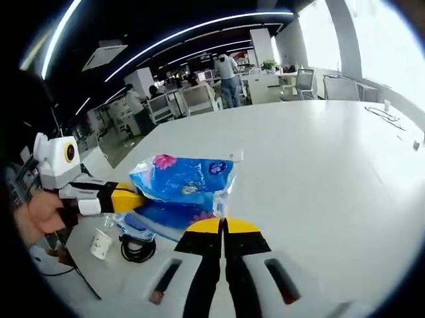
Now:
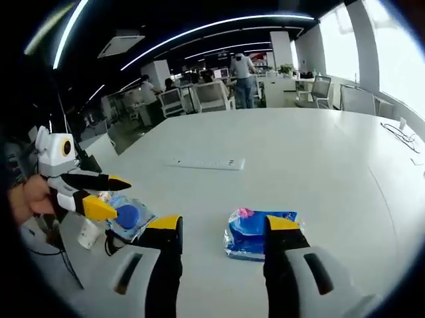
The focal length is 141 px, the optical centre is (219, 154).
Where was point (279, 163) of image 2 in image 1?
[275, 151]
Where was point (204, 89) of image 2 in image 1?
[190, 92]
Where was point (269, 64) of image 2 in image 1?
[251, 62]
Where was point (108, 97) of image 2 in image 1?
[94, 110]
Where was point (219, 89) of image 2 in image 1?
[205, 91]
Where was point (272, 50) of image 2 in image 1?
[253, 47]
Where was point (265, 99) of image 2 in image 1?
[251, 96]
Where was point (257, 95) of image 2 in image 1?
[242, 93]
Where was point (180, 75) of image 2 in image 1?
[163, 81]
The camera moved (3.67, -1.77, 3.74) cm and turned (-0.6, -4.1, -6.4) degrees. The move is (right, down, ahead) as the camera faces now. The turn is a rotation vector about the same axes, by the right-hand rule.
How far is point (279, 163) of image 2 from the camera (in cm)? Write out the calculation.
In image 1: (275, 151)
Lens distortion: too large to triangulate
Estimated depth ≈ 39.3 cm
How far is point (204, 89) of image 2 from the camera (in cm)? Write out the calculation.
In image 1: (190, 92)
Lens distortion: too large to triangulate
Estimated depth ≈ 181.4 cm
